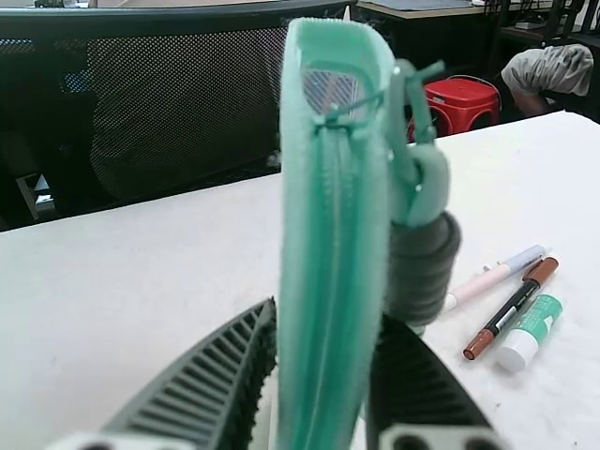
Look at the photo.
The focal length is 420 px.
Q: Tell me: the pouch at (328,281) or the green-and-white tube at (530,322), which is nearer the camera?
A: The pouch.
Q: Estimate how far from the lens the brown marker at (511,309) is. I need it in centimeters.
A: Roughly 30.8 cm.
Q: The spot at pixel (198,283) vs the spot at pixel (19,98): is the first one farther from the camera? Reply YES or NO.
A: NO.
